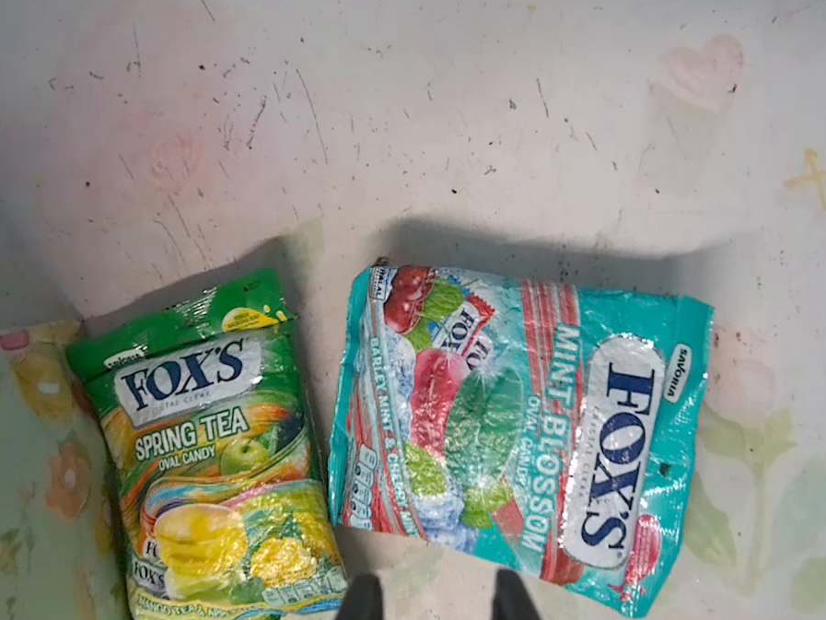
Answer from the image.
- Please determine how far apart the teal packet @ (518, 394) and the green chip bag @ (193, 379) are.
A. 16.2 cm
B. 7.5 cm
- A
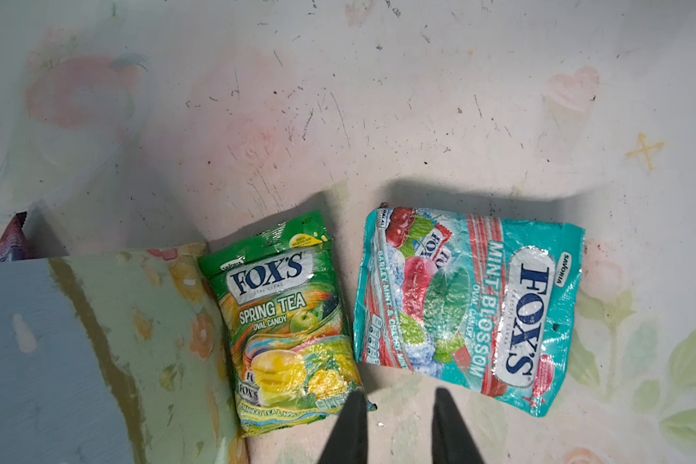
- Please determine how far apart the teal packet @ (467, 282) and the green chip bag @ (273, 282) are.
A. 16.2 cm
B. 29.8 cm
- A
